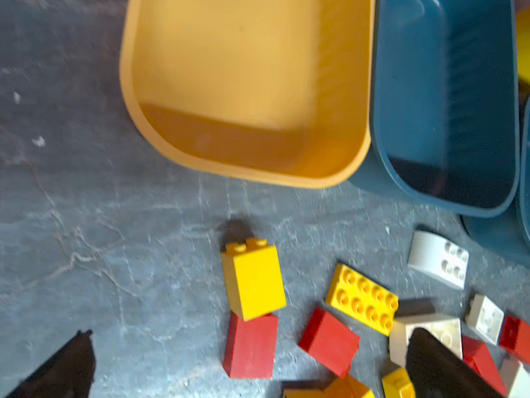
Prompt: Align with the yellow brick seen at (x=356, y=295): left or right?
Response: right

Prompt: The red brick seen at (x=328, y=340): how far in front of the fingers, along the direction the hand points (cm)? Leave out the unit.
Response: 10.0

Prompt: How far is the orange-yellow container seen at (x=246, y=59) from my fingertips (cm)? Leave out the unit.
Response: 21.2

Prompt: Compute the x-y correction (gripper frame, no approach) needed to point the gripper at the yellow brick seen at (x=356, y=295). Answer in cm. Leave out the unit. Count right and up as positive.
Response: (9.0, -12.0)

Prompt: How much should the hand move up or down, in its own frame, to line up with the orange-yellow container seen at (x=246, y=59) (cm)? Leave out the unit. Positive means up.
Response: 4.4

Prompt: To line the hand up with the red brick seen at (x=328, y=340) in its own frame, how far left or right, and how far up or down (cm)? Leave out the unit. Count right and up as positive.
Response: (6.1, -13.2)

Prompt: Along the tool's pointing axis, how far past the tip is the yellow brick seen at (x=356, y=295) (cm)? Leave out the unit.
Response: 12.9

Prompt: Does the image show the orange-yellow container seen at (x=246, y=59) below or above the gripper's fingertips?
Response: above

